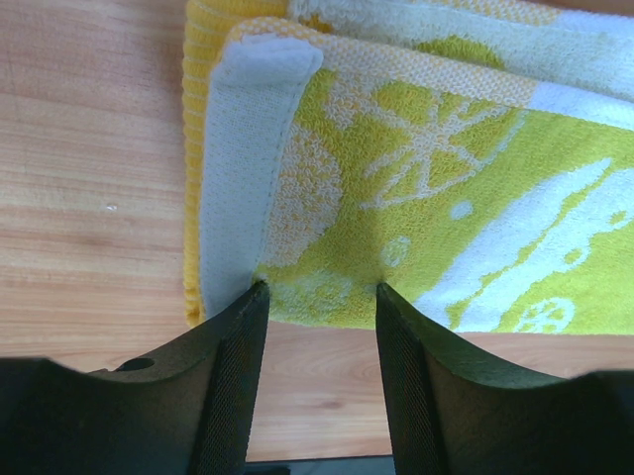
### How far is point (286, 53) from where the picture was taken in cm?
8 centimetres.

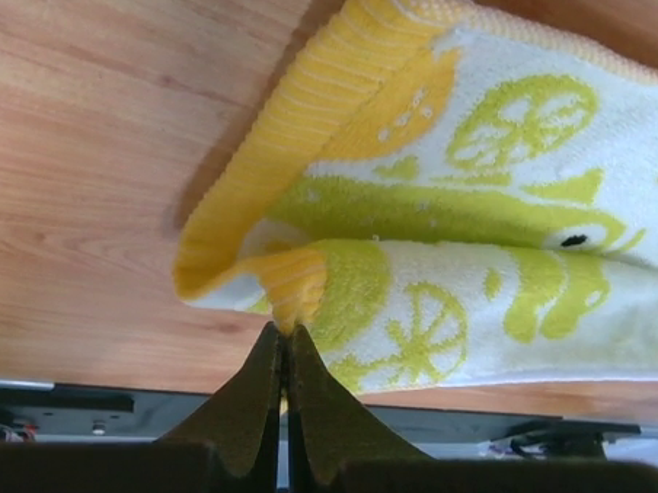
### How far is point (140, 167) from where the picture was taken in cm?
15 centimetres.

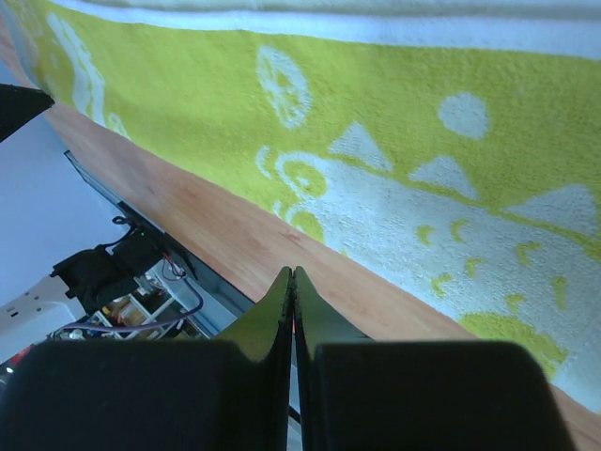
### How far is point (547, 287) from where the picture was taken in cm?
12 centimetres.

